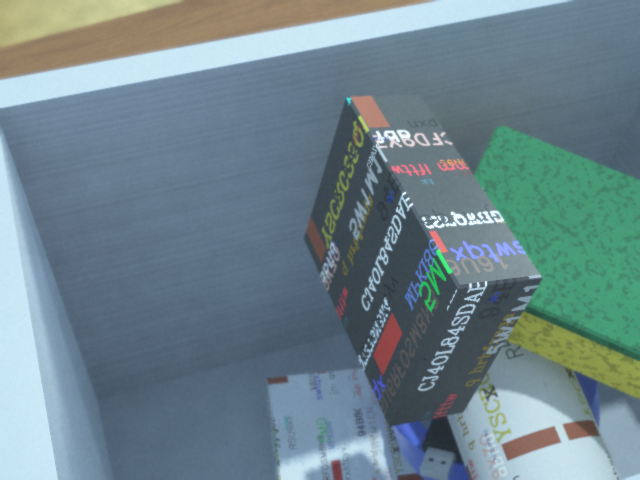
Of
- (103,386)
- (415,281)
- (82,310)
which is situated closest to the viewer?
(415,281)

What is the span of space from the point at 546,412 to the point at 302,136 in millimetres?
140

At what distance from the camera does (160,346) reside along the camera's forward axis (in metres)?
0.437

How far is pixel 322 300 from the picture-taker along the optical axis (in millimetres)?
453

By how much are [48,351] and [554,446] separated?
0.178 meters

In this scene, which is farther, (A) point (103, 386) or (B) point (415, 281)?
(A) point (103, 386)

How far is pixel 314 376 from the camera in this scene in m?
0.441

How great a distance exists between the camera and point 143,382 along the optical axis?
46.0 centimetres

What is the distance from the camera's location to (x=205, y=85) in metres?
0.306

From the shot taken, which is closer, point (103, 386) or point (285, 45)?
point (285, 45)

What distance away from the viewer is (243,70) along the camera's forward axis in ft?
1.005

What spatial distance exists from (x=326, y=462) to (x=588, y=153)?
0.645ft

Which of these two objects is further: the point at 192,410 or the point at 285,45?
the point at 192,410

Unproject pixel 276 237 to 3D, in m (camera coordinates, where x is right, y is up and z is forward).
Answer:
(-0.020, 0.001, 0.394)

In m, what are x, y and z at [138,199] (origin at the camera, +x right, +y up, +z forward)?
(-0.072, 0.016, 0.342)

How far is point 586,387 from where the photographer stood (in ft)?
1.252

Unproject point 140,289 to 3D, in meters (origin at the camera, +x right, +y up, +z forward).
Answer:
(-0.081, -0.022, 0.392)

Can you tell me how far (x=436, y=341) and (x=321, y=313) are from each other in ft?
0.687

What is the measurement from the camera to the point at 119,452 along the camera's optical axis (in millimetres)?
443

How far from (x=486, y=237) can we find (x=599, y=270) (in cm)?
7.3

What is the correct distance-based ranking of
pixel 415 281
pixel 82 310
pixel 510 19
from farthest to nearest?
pixel 82 310 → pixel 510 19 → pixel 415 281

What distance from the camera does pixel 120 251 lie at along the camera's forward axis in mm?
365

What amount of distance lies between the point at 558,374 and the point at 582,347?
0.99 inches
